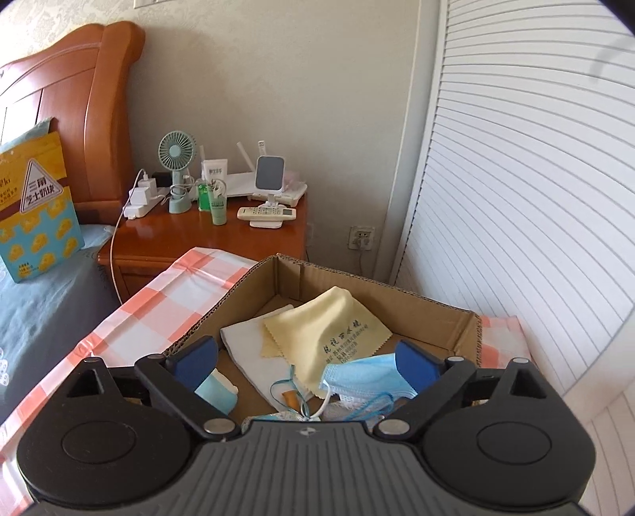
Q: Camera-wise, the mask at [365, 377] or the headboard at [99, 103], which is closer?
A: Between the mask at [365, 377] and the headboard at [99, 103], the one more in the foreground is the mask.
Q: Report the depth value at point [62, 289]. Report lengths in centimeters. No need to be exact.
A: Point [62, 289] lies at roughly 48 centimeters from the camera.
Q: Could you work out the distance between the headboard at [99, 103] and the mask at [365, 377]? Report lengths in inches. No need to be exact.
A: The 3D distance between the headboard at [99, 103] and the mask at [365, 377] comes to 34 inches.
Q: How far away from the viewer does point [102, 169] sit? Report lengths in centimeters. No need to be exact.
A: The z-distance from the camera to point [102, 169] is 62 centimeters.
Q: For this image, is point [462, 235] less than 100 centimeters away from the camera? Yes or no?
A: Yes.
